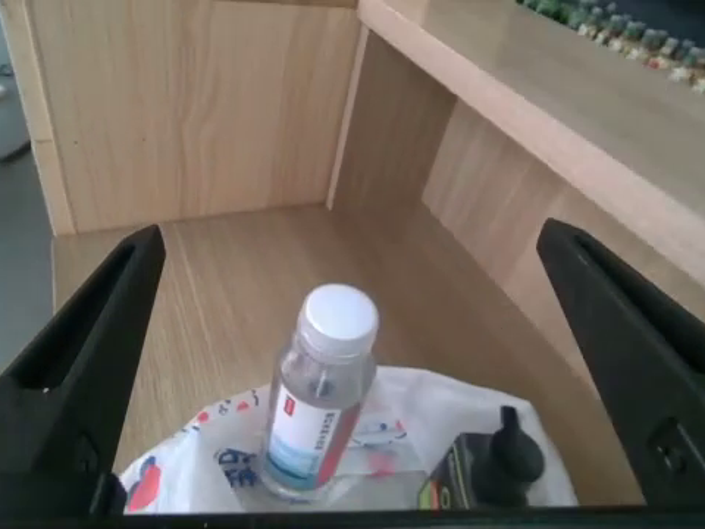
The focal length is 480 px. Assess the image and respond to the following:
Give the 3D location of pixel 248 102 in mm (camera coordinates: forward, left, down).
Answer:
(498, 110, -171)

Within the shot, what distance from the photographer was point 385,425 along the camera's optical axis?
379 mm

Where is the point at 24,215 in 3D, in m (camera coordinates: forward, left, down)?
(1.556, 1.131, -0.170)

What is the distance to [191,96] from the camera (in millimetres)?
467

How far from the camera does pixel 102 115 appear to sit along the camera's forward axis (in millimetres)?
444

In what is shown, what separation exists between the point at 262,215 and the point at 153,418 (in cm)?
30.0

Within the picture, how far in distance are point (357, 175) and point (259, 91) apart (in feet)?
0.550

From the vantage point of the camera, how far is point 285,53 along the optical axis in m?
0.478

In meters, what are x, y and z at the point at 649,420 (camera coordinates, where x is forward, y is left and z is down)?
(0.087, -0.051, 0.027)

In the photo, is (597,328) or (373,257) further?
(373,257)

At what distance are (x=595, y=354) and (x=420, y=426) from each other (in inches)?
10.69

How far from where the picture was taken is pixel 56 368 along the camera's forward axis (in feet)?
0.256

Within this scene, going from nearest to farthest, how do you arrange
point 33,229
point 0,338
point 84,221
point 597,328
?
point 597,328
point 84,221
point 0,338
point 33,229

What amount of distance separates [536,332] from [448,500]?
0.968ft

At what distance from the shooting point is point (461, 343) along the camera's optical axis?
514 mm

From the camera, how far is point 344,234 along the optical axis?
61.3 cm

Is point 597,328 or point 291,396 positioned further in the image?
point 291,396

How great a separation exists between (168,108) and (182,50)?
0.059 meters

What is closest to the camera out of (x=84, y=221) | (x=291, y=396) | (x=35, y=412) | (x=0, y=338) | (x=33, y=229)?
(x=35, y=412)

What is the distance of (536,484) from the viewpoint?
29.1cm

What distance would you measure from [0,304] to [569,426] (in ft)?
4.743

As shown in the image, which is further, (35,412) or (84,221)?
(84,221)

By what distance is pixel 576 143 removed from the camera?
28.0 centimetres
